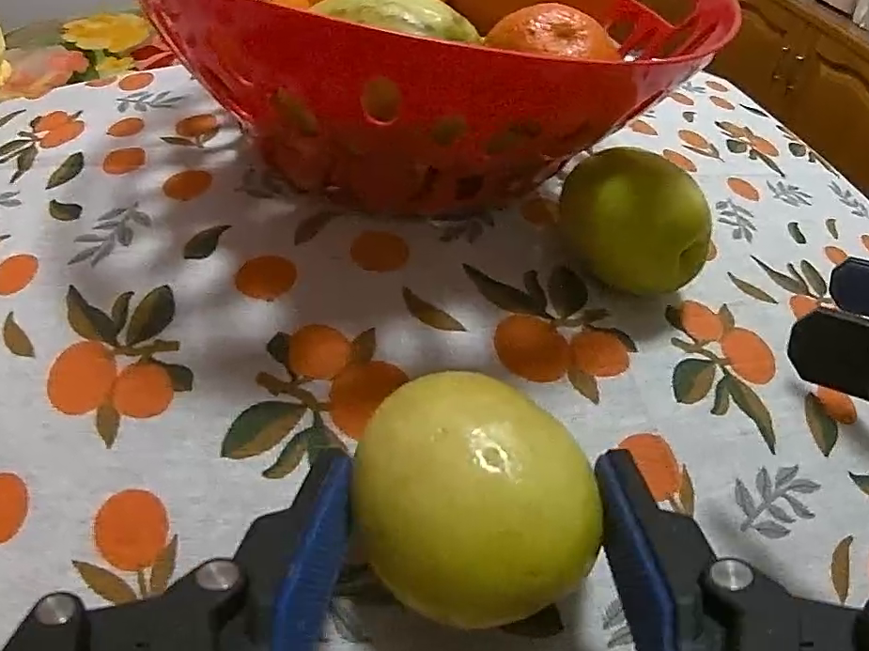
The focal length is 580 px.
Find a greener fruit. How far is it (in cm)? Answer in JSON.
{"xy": [634, 222], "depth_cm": 17.7}
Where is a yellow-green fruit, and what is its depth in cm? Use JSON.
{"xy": [476, 499], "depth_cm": 9.5}
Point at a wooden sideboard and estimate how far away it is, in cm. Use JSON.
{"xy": [860, 104], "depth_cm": 111.0}
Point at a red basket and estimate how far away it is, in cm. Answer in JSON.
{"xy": [427, 123], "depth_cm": 14.3}
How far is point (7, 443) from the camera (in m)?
0.12
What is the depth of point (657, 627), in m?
0.07
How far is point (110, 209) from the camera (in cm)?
19.0
